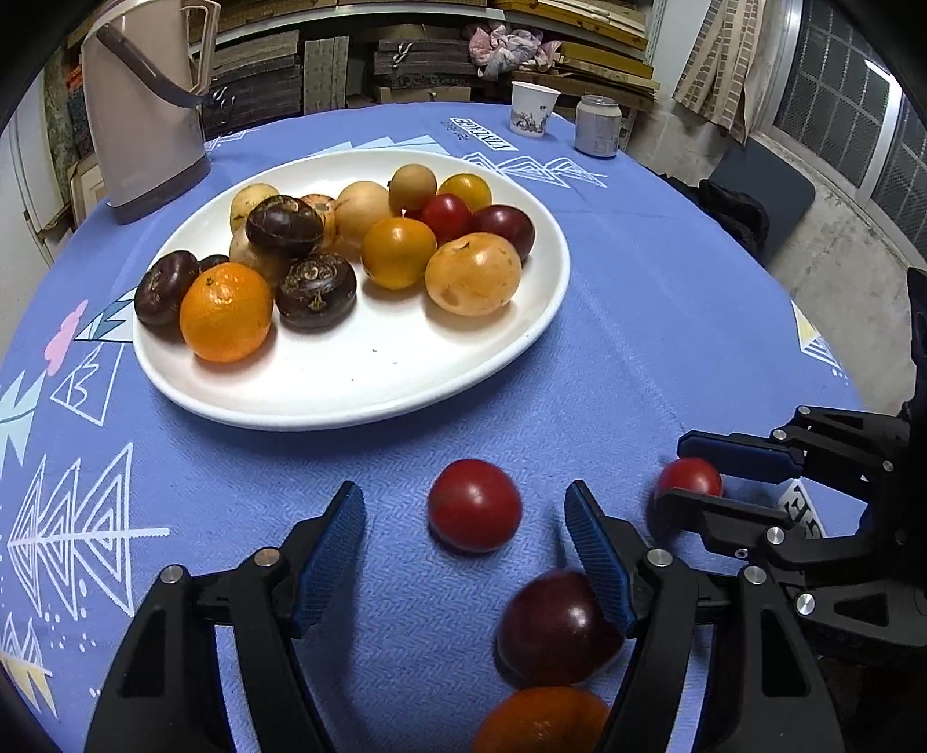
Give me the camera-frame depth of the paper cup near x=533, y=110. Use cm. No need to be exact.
That's 38 cm.
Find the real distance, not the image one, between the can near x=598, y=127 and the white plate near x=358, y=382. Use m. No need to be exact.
It comes to 0.47 m.
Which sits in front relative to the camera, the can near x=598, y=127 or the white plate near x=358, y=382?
The white plate.
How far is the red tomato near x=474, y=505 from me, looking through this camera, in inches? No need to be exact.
It's roughly 4 in from the lens.
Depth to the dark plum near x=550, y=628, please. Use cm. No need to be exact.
8 cm from the camera.
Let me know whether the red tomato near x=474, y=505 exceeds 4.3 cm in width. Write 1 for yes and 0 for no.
0
